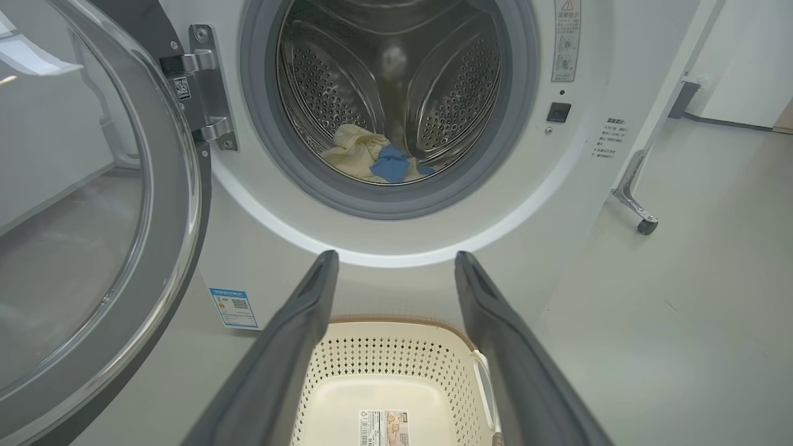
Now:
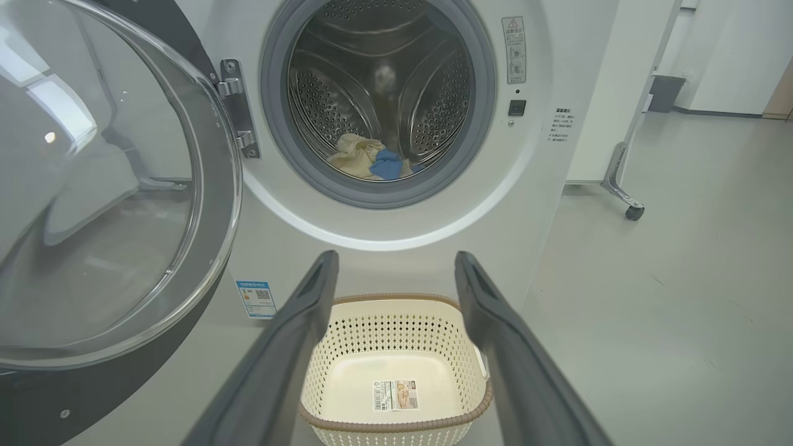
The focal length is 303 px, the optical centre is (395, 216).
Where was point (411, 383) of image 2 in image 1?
[403, 415]
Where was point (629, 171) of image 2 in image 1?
[640, 179]
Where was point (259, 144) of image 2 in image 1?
[237, 133]
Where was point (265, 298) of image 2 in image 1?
[242, 308]
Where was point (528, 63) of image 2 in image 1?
[580, 58]
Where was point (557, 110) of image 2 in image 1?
[609, 120]
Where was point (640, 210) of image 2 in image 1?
[654, 225]
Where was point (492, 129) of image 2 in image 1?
[525, 135]
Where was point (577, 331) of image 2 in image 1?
[587, 359]
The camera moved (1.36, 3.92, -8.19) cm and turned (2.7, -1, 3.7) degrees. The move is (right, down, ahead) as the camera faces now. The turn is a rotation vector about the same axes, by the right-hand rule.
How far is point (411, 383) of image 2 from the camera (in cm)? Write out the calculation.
Match in image 1: (403, 415)
Lens distortion: small
With the camera's turn undone = (403, 415) rotated by (-2.7, 1, -3.7) degrees = (422, 435)
Parallax in y = 435 - 383 = 52 px
Pixels from centre = 435 - 216 = 219 px
Depth = (focal length × move down - pixels from centre × move ahead) / parallax = (303 × 3.92 - 219 × (-8.19)) / 52 = (1187.76 - (-1793.61)) / 52 = 2981.37 / 52 = 57.3 cm
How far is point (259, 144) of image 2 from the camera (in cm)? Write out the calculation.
Match in image 1: (237, 133)
Lens distortion: small
With the camera's turn undone = (237, 133) rotated by (-2.7, 1, -3.7) degrees = (241, 159)
Parallax in x = 241 - 259 = -18 px
Pixels from centre = 241 - 395 = -154 px
Depth = (focal length × move right - pixels from centre × move ahead) / parallax = (303 × 1.36 - (-154) × (-8.19)) / (-18) = (412.08 - 1261.26) / (-18) = -849.18 / (-18) = 47.2 cm
